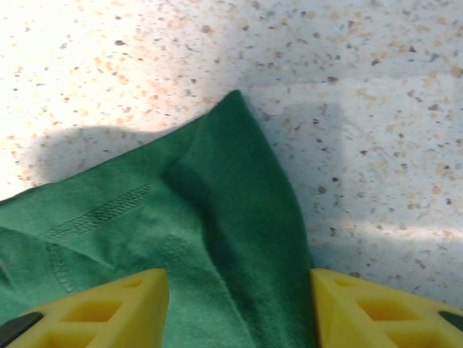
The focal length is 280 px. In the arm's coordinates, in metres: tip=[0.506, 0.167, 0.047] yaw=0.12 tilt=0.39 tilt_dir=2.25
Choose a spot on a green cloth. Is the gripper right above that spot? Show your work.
Green cloth: at (198, 204)
Spot straight below the gripper: (242, 269)
Offset right in the picture ≈ -0.017 m
Offset up in the picture ≈ 0.022 m
Picture right, in the arm's axes = (cos(yaw), sin(yaw)) = (cos(0.12), sin(0.12)) = (0.993, 0.120)
Picture up, in the arm's axes = (-sin(yaw), cos(yaw)) = (-0.120, 0.993)
Move = offset right × picture right + offset up × picture up = -0.017 × (0.993, 0.120) + 0.022 × (-0.120, 0.993) = (-0.020, 0.020) m
New position = tip + move = (0.506, 0.167) + (-0.020, 0.020) = (0.486, 0.187) m
Distance to move = √((-0.020)² + 0.020²) = 0.028 m
Lined up (within 0.02 m)? 0.028 ≥ 0.02, so no
